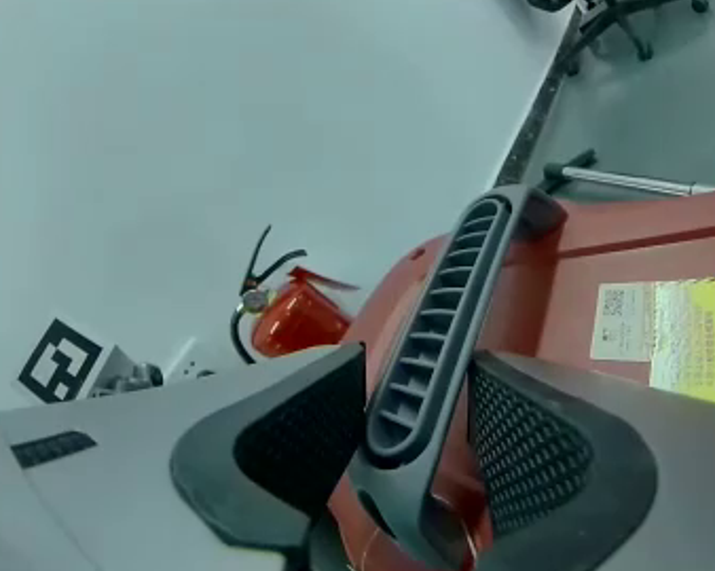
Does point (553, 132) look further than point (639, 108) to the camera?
Yes

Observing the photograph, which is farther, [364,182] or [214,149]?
[364,182]

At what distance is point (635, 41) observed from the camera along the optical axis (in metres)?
0.62

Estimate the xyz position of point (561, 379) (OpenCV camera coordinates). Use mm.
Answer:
(52, 28, 77)

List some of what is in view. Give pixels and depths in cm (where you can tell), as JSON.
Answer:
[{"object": "yellow label", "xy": [663, 339]}, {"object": "red vacuum cleaner", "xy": [684, 237], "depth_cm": 8.3}]

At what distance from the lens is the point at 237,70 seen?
0.51 m

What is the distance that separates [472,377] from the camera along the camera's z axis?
0.10 metres

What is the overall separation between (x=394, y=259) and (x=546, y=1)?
1.18m

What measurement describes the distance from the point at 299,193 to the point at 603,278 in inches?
21.90

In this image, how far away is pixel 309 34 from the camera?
562 mm

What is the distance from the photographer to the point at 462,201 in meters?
0.77

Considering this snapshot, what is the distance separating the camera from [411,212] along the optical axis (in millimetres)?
707

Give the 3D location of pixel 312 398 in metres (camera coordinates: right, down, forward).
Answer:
(-0.012, 0.030, 0.088)

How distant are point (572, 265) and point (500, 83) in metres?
1.04

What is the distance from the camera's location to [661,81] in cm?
55.9

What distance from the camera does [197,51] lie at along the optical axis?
47.4cm

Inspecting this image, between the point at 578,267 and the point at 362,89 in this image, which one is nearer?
the point at 578,267

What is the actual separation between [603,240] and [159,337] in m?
0.59
